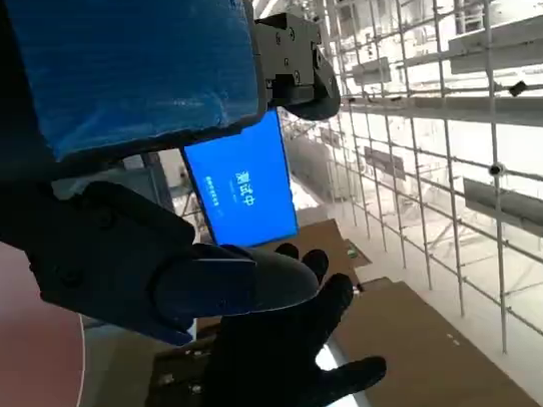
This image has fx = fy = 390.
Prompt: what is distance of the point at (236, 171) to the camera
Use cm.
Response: Its depth is about 142.1 centimetres.

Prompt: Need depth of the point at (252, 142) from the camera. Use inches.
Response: Close to 54.2 inches.

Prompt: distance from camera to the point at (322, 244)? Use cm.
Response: 460.3 centimetres, roughly.

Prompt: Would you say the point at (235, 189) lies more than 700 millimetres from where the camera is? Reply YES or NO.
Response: YES

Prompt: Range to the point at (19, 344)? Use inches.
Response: 11.6 inches or so.

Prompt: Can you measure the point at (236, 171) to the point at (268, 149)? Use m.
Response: Close to 0.140 metres.

